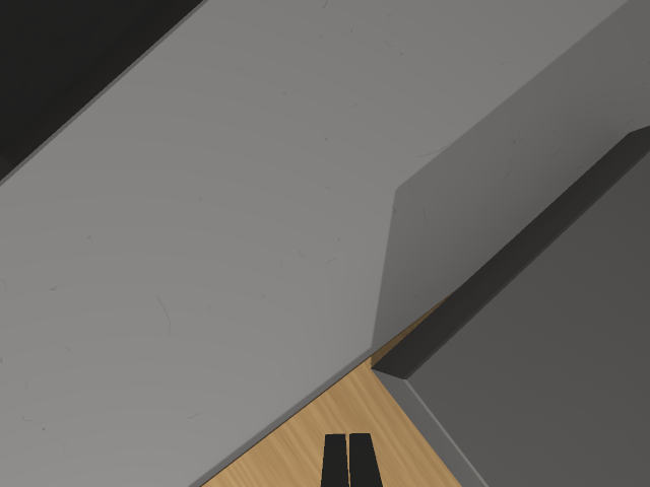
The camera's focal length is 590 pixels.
What distance is the box located at (545, 345) from the camera at (centimeters)?
The camera is 21.7 centimetres from the box located at (545, 345).
Could you figure out which of the surface at (560, 77) and the surface at (572, 465) is farther away?
Probably the surface at (560, 77).
What's the camera's distance to the surface at (219, 434) (centimeters)?
Roughly 21.7 centimetres.
How far off is the surface at (252, 125) from whoever took this picture (centimeters)?
Roughly 23.0 centimetres.
From this vantage point, how far off is the surface at (149, 359) (centimeters)?
21.2 centimetres or so.
